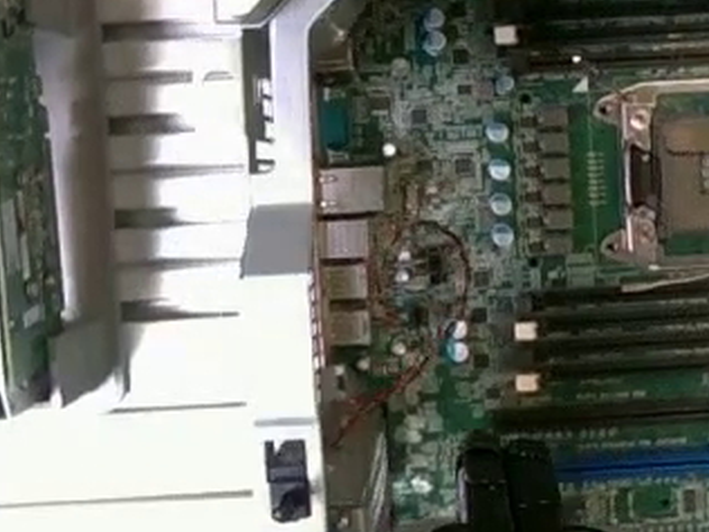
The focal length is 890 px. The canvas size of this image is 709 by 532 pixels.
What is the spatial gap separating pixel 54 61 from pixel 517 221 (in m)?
0.20

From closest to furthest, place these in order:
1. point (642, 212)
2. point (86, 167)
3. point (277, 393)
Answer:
point (277, 393), point (642, 212), point (86, 167)

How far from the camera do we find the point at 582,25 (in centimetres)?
34.3

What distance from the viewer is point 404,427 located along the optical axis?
1.202 feet

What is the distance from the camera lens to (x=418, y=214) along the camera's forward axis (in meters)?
0.36

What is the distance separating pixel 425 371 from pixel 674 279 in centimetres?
10.7

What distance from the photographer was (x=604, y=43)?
13.49 inches

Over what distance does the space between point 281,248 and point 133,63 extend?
7.87 inches

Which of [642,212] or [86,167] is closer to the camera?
[642,212]

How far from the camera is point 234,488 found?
1.286 feet

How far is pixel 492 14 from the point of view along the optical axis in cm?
34.5

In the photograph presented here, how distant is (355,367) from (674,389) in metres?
0.13

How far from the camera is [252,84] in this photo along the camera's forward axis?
0.23 m

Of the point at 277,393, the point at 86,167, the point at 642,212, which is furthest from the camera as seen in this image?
the point at 86,167

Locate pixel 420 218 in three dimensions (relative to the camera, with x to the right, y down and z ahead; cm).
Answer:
(2.7, -1.9, 35.7)

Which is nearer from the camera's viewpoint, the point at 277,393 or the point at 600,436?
the point at 277,393

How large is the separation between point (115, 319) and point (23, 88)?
0.345 ft

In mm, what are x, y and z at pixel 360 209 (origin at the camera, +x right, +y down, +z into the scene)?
(3, -21, 330)

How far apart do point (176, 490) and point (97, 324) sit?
0.08 m

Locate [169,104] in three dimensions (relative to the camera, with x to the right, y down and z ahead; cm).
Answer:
(-7.8, -6.9, 38.2)

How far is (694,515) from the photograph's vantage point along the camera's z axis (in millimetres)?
359

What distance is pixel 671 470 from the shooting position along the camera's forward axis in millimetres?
352
